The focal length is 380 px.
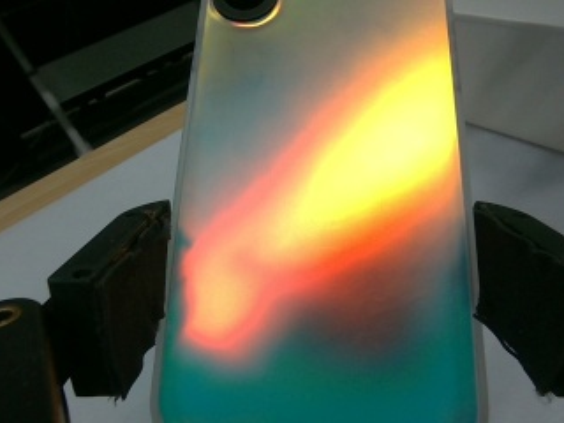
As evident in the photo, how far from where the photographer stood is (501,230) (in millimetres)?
77

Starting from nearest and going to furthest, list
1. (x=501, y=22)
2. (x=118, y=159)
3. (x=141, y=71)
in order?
(x=501, y=22), (x=118, y=159), (x=141, y=71)

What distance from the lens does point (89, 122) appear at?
1.880 meters

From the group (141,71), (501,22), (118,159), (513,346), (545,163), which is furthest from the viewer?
(141,71)

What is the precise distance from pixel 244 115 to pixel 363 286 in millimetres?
46

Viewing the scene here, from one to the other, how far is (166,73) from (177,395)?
2275 millimetres

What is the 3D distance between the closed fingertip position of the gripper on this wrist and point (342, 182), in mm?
32

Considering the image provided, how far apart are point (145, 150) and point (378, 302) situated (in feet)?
1.219

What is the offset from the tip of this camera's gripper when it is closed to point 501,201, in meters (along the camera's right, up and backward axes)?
(0.144, 0.013, -0.155)

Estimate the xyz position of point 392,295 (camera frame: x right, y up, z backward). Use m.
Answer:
(0.023, -0.018, -0.080)

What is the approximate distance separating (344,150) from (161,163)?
1.068 ft

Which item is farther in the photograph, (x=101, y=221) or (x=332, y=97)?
(x=101, y=221)

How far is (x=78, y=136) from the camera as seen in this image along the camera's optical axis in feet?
5.126

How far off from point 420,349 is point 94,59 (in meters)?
1.701

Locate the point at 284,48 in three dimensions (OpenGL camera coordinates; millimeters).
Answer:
(1, 38, -89)

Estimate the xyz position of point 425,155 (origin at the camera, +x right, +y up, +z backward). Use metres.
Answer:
(0.032, 0.012, -0.084)

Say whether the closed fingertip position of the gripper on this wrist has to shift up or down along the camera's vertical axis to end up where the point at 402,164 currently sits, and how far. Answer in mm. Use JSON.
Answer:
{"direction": "up", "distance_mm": 17}

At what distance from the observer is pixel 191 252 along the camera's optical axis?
83mm

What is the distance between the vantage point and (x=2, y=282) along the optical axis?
303mm

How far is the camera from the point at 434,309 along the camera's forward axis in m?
0.079

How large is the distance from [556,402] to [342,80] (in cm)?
19.0

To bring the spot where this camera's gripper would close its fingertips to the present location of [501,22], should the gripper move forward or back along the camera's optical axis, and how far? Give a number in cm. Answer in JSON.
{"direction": "forward", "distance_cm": 14.4}

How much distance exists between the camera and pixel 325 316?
0.261 feet

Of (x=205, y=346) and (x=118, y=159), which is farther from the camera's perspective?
(x=118, y=159)

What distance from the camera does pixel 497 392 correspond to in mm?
186

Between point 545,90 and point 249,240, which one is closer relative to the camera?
point 249,240

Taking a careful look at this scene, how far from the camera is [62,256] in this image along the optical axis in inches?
12.27
